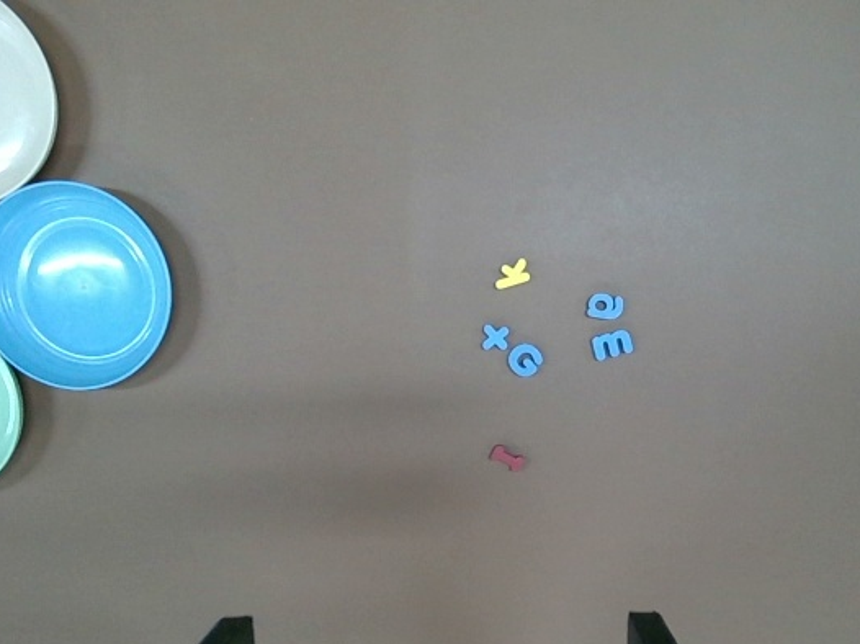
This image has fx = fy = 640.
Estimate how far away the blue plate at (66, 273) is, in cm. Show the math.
True span: about 19.7 cm
Edge pixels: (69, 182), (69, 388)
Apparent span = 388 - 182 = 206 px
Distance = focal length * true span / apparent span = 640 * 19.7 / 206 = 61.2 cm
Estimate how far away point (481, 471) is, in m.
0.65
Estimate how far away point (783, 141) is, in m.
0.58
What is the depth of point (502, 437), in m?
0.64
